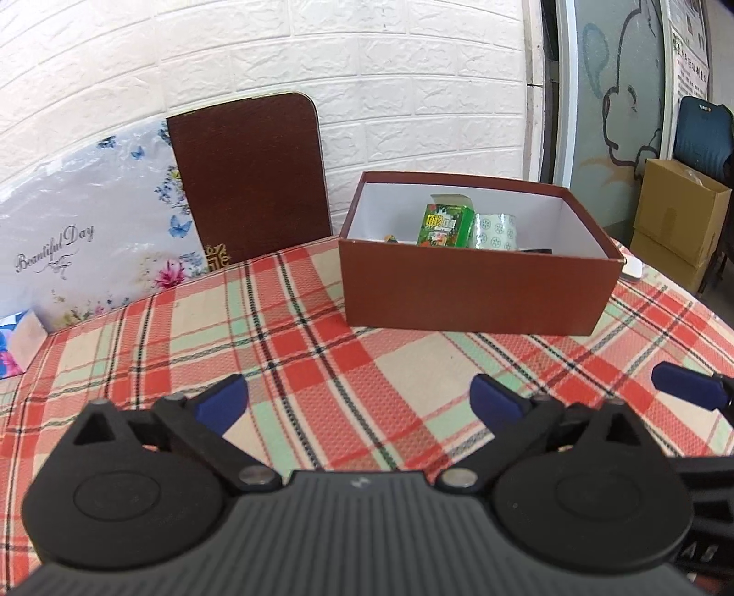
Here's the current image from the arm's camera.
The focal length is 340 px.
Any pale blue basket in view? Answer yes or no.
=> No.
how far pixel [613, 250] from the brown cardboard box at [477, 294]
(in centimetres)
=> 16.1 cm.
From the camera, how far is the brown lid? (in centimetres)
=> 45.8 cm.
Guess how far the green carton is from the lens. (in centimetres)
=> 37.1 cm.
